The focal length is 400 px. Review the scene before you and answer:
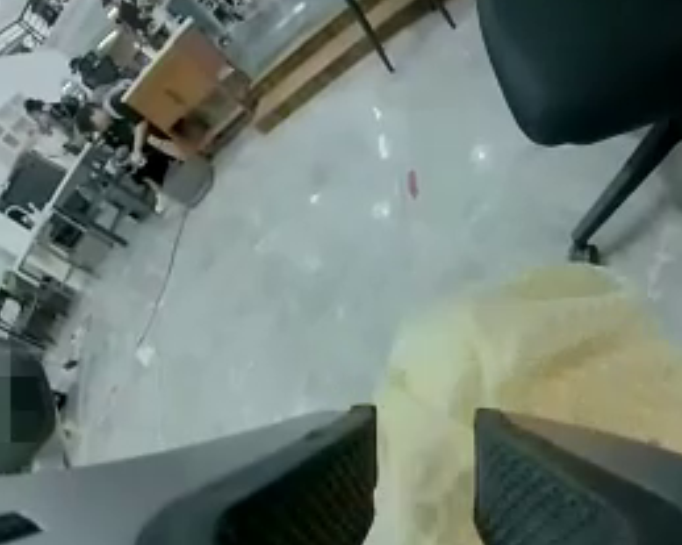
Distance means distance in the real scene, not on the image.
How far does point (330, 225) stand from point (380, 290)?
1.398ft

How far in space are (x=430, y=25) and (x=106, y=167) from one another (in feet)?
8.881

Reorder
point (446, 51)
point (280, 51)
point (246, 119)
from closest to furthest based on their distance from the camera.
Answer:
point (446, 51)
point (280, 51)
point (246, 119)

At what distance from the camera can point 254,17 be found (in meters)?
3.549

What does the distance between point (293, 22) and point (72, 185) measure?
2.425 metres

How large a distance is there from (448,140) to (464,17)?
815 millimetres

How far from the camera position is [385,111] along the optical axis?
156.1 cm

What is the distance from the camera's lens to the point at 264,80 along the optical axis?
7.983 ft

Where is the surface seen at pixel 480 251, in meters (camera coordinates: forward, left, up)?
(0.923, -0.338, 0.047)

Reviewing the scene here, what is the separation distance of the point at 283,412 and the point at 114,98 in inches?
108.17

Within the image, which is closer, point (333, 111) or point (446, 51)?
point (446, 51)

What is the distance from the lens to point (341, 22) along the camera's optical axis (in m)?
2.120

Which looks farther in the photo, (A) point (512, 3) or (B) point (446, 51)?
(B) point (446, 51)

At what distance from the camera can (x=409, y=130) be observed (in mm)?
1380

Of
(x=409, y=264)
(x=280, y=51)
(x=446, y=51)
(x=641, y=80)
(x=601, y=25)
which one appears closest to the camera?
(x=641, y=80)

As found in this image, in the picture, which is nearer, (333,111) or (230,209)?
(333,111)

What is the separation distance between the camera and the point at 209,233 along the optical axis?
7.387 ft

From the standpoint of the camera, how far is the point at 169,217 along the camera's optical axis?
2987 mm

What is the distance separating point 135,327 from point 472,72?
232.5 cm

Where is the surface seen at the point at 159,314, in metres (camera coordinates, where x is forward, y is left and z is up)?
(2.216, 1.017, -0.245)

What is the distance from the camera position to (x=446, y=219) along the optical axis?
1054 millimetres

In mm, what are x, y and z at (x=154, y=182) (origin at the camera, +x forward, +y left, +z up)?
(3144, 1543, 693)

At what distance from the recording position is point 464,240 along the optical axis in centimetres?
97.4
